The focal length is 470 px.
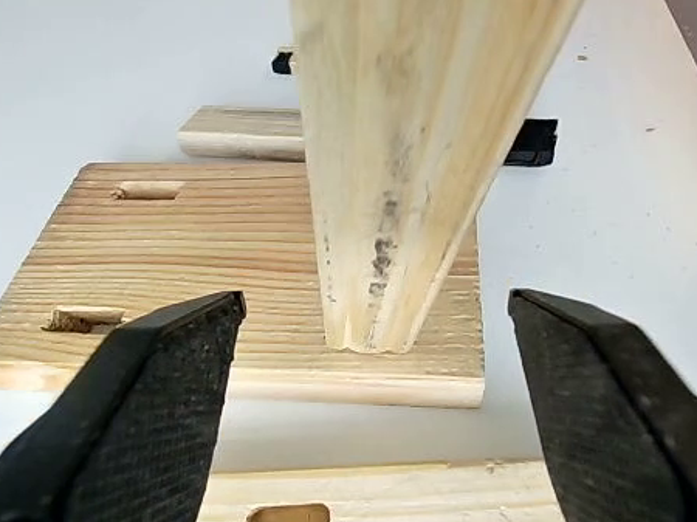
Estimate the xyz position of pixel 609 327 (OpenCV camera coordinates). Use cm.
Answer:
(3.9, 1.0, 6.9)

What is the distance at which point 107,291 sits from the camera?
0.742 ft

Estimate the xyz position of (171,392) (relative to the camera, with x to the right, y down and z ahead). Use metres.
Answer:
(-0.026, 0.020, 0.070)

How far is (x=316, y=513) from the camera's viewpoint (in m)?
0.16

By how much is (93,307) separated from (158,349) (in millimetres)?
179

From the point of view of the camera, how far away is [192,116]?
0.33 meters

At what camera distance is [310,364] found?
0.20m

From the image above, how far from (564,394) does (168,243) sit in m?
0.21

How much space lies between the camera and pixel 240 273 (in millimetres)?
231

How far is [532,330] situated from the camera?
0.09 meters

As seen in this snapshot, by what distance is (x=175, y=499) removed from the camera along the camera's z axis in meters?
0.07

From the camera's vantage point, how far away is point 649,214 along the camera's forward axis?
26.7cm

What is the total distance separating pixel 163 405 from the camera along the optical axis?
0.222 feet

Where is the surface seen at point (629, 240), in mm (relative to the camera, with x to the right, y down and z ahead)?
(156, -11, 258)

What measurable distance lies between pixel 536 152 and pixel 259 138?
6.87 inches

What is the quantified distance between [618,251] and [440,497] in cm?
17.3
